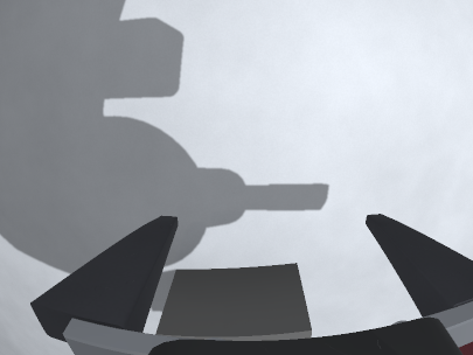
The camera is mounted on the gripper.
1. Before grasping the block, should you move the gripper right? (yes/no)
no
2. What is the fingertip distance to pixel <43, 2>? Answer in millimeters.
~160 millimeters
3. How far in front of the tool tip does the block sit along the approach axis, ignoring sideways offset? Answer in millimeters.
~10 millimeters
